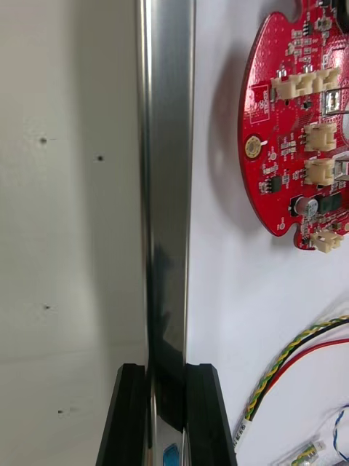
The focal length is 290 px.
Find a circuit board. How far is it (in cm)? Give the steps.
Location: (276, 91)
Endpoints: (293, 22), (293, 223)
Size in pixels = 223 - 22 = 201 px
Real size ≈ 7.6 cm
Depth = focal length × real size / size in pixels = 290 × 7.6 / 201 = 11.0 cm
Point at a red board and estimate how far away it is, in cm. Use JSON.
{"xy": [259, 62], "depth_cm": 10.1}
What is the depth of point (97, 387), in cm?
13.6
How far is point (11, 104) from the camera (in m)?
0.09
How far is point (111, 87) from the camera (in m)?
0.09
